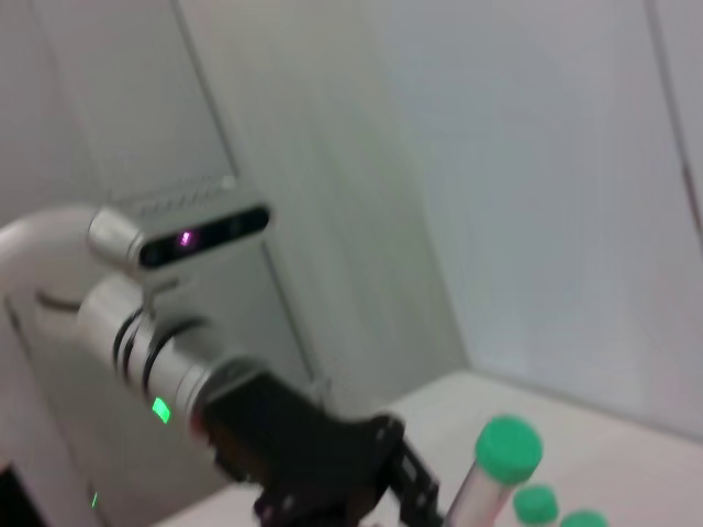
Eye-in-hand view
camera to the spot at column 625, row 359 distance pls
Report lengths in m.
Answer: ~0.643 meters
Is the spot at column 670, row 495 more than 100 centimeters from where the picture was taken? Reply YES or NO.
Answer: NO
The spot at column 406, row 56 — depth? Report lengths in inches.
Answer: ~30.0 inches
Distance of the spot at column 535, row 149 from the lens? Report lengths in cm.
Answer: ~63.8 centimeters
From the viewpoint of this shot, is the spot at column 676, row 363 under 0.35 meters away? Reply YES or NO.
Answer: NO
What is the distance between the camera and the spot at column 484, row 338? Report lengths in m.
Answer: ~0.846 meters
